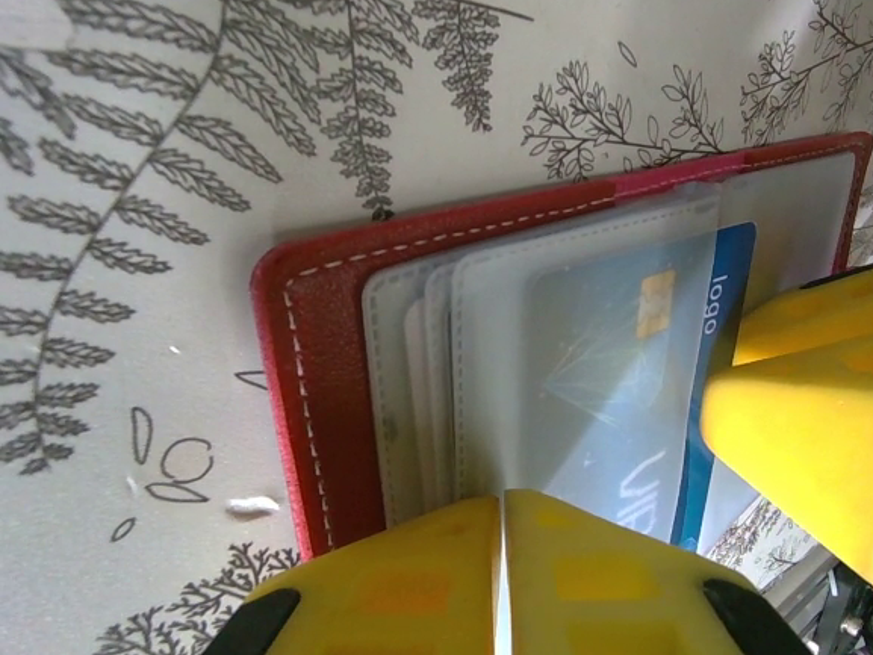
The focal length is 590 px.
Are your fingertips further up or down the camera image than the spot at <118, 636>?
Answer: up
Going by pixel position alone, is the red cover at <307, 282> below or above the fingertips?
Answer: above
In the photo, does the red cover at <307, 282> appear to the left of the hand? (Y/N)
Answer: Y
